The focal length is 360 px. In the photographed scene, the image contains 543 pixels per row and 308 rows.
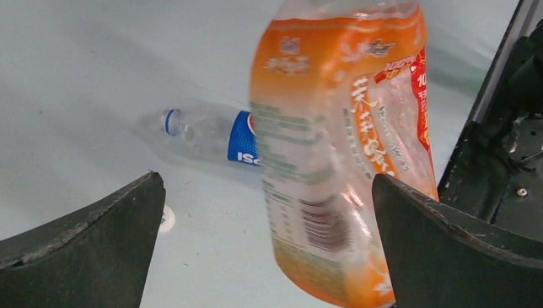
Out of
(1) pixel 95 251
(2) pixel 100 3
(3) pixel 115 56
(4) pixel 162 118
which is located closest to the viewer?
(1) pixel 95 251

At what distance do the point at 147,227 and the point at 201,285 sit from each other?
0.863 ft

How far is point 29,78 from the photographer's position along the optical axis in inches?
18.38

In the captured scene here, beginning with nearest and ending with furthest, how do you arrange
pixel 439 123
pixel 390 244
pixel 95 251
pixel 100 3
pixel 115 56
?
pixel 95 251, pixel 390 244, pixel 439 123, pixel 115 56, pixel 100 3

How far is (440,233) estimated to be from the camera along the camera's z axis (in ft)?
0.291

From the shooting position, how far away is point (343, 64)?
0.137 meters

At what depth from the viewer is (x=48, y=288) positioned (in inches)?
2.97

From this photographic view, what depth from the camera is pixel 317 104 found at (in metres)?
0.134

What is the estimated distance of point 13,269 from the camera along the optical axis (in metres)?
0.065

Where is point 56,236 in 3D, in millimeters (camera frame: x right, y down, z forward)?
(-49, 19, 84)

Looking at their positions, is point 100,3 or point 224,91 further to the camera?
point 100,3

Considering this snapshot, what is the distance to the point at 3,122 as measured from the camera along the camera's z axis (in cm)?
44.0

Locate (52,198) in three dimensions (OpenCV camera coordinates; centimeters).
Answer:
(-24.4, 5.0, 40.3)

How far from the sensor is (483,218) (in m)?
0.402

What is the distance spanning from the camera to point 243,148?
0.382m

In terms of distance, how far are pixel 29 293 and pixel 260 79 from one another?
10.0 centimetres

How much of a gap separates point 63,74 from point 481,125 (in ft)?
1.765

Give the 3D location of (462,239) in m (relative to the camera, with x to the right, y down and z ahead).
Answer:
(0.043, 0.019, 0.082)

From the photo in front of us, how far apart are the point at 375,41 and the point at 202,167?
30.6 cm

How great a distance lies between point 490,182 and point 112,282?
432mm

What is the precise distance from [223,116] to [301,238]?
30.7 cm

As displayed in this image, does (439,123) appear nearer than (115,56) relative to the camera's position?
Yes

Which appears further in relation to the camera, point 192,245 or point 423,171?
point 192,245
